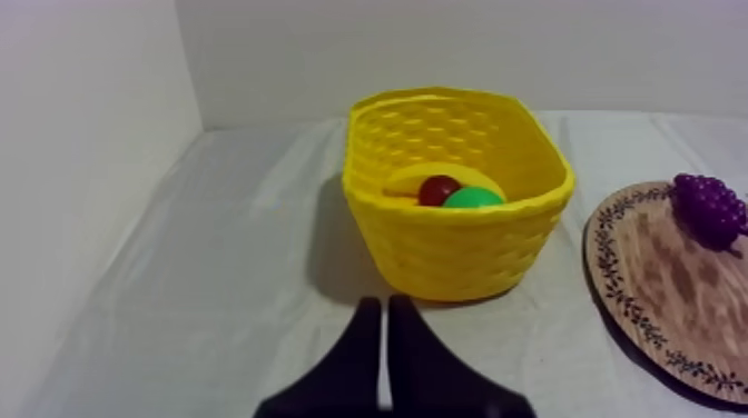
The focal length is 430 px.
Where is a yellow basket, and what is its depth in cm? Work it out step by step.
Position in the image: (453, 255)
Opposite edges: (343, 183), (562, 207)
Size in pixels = √((562 − 343)² + (207 − 183)²) = 220 px
Actual size ≈ 17.2 cm
Distance = focal length × actual size / size in pixels = 430 × 17.2 / 220 = 33.6 cm
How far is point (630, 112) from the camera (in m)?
0.64
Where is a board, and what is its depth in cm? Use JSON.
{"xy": [668, 285], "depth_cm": 33.6}
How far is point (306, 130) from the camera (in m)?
0.68
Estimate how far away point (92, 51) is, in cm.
41.8
